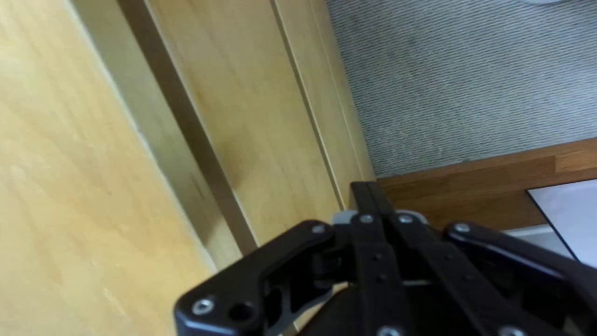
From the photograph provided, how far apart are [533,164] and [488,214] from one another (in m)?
0.163

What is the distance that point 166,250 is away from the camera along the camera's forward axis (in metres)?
0.157

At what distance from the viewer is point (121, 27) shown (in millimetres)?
135

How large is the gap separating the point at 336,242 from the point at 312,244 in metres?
0.014

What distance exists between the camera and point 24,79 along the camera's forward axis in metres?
0.129

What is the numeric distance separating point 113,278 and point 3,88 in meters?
0.096

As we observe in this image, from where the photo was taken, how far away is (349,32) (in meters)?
0.754

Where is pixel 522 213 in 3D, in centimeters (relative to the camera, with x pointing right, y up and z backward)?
(56.7, -11.5, -87.6)

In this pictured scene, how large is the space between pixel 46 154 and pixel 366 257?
0.447 feet

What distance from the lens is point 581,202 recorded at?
778mm

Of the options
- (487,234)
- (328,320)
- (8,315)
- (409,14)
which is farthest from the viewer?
(409,14)

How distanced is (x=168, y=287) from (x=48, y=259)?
63mm

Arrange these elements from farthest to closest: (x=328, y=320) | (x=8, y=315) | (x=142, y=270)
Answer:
1. (x=8, y=315)
2. (x=142, y=270)
3. (x=328, y=320)

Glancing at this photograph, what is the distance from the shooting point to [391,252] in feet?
0.327

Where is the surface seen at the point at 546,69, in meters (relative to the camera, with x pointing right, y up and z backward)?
(0.518, 0.210, -0.721)

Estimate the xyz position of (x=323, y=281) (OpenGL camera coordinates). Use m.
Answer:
(0.008, -0.040, -0.123)

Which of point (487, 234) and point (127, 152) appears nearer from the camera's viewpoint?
point (487, 234)

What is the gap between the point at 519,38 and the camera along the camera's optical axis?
70.4 cm

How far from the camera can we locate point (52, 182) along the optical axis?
0.149 meters

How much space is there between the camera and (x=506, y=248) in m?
0.108

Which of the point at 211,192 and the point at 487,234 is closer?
the point at 487,234

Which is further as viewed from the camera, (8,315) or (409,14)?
(409,14)

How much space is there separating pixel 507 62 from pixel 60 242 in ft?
2.732
